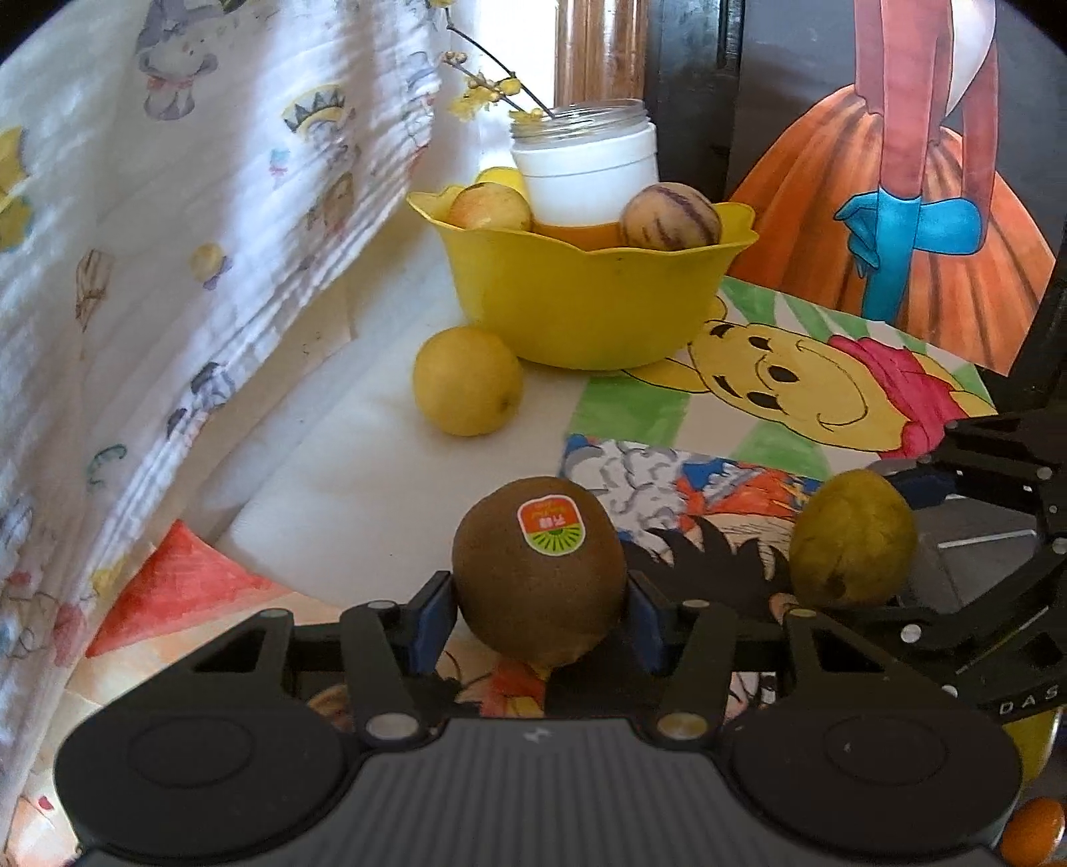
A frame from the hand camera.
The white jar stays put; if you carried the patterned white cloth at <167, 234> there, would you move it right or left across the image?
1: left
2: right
2: right
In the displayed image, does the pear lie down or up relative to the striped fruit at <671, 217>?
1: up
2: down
2: down
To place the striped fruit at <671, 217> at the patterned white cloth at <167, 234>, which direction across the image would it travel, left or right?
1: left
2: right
1: left
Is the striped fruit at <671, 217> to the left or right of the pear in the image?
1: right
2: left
2: left
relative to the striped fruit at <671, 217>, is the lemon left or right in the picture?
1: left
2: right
1: left
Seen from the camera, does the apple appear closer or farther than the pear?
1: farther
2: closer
1: farther
